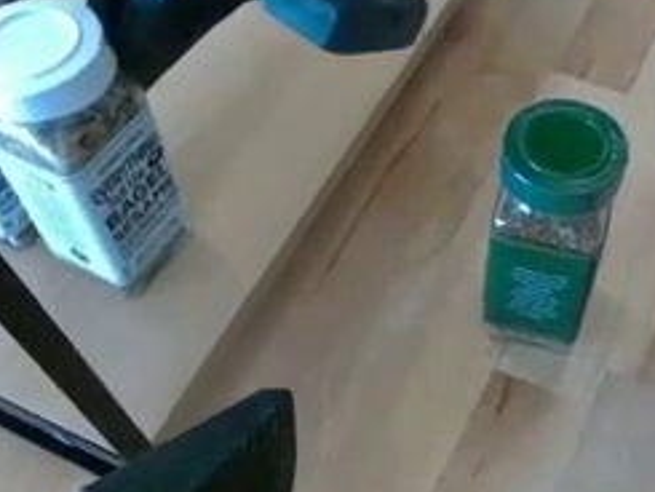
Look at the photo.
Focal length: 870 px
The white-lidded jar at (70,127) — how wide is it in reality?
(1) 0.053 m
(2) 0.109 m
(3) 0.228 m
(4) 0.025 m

(1) 0.053 m

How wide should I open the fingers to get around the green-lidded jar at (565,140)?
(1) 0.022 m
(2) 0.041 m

(2) 0.041 m

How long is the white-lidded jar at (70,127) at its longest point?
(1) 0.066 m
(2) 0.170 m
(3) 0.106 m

(3) 0.106 m

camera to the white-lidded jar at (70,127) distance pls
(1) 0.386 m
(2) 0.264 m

(2) 0.264 m

